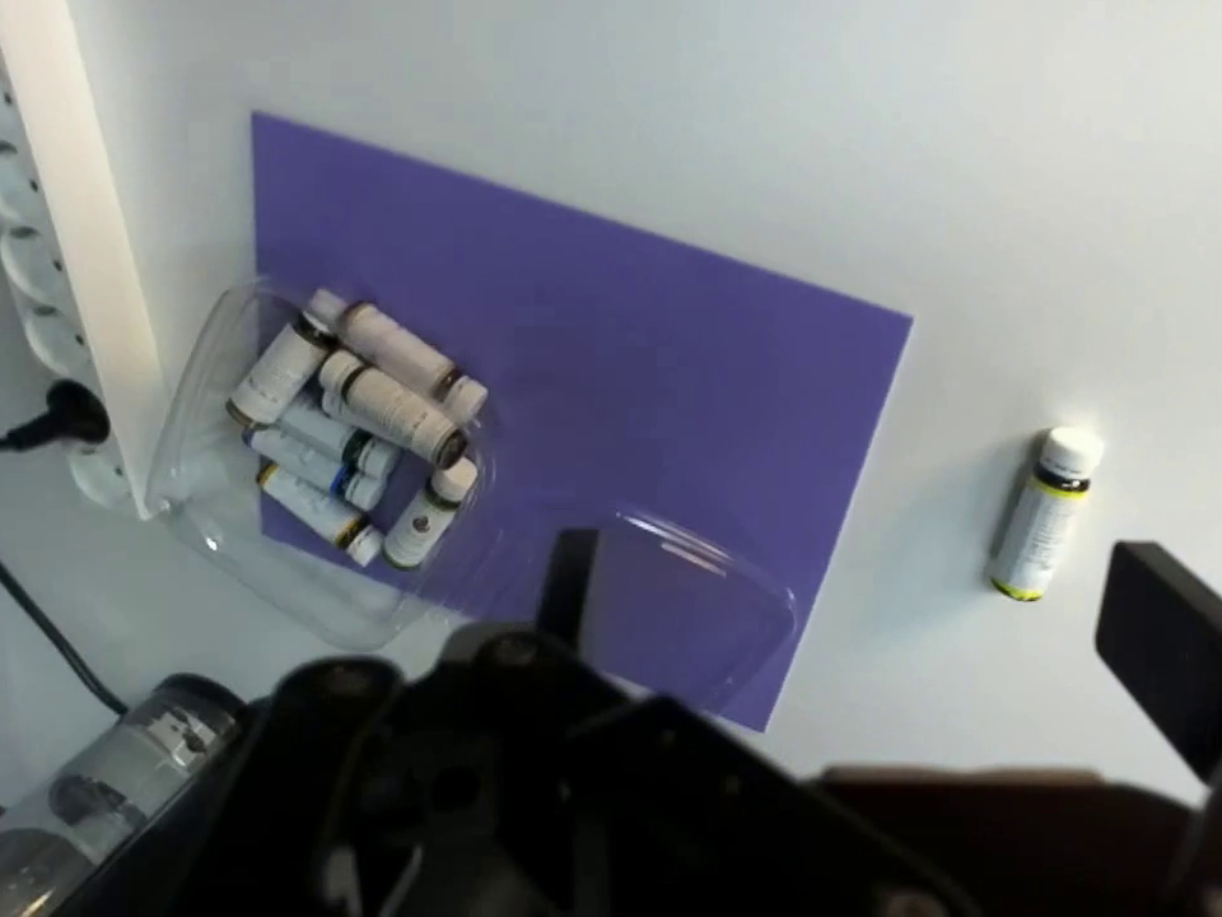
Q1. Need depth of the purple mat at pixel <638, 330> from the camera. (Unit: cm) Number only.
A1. 44.2

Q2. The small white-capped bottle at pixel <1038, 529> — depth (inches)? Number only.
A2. 15.8

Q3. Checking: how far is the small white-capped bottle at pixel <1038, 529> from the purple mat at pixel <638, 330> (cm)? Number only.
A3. 20.0

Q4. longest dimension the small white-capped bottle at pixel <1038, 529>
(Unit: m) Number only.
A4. 0.081

